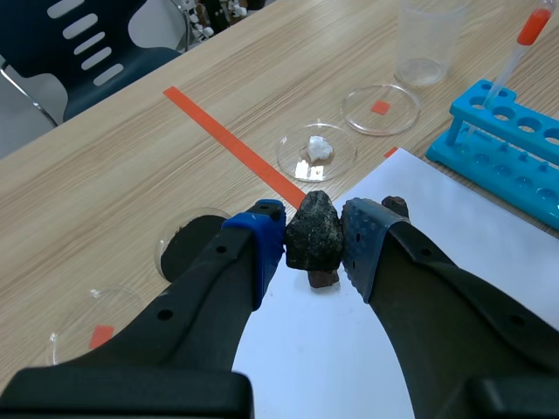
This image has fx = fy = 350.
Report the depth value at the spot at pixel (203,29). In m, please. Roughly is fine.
Roughly 1.53 metres.
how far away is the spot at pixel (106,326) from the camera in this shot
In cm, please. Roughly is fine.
I'd estimate 31 centimetres.
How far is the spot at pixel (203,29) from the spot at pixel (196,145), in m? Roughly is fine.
Somewhere around 1.35 metres.
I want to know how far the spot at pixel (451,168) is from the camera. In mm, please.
About 349 millimetres from the camera.
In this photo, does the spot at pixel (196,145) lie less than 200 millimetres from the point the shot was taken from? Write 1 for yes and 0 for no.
0
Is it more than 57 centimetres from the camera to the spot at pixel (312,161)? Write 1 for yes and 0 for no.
0
